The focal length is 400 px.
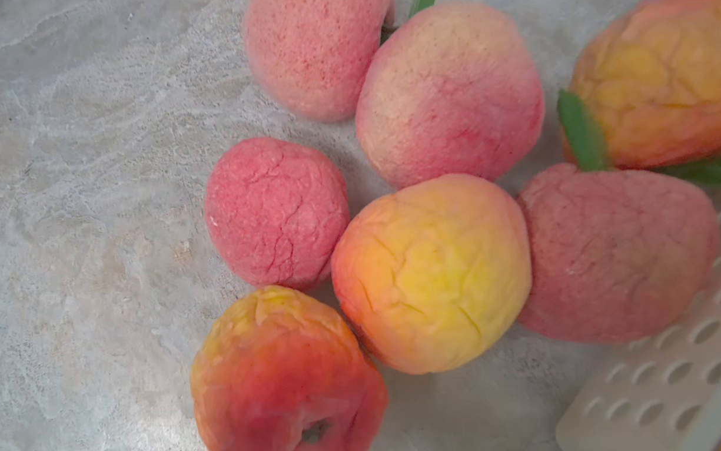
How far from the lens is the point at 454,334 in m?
0.136

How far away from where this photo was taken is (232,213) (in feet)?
0.508

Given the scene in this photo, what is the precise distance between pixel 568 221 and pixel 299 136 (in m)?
0.134

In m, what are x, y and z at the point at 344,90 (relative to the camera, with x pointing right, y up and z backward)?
(-0.010, 0.056, -0.187)

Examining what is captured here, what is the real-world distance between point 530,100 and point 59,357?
0.248 metres

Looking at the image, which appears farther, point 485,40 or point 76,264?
point 76,264

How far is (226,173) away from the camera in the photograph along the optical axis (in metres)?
0.156

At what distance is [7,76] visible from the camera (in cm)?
24.1

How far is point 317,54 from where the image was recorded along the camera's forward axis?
176 mm

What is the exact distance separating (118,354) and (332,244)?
0.130 meters

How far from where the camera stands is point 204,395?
122mm

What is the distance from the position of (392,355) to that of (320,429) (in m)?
0.035

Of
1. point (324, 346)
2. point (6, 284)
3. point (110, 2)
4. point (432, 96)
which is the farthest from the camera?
point (110, 2)

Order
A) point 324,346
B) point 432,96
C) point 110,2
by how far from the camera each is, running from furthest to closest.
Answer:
point 110,2
point 432,96
point 324,346

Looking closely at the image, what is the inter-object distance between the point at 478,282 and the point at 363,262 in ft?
0.120

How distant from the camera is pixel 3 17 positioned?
0.257 m

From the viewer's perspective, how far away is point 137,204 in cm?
21.2

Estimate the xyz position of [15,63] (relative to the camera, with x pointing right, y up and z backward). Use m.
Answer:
(-0.242, 0.108, -0.244)

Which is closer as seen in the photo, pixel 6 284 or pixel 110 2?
pixel 6 284

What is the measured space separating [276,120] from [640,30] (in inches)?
6.22

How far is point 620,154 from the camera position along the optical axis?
0.182m

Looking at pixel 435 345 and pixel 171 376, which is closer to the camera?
pixel 435 345

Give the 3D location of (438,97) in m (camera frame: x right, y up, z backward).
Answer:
(0.026, 0.042, -0.158)
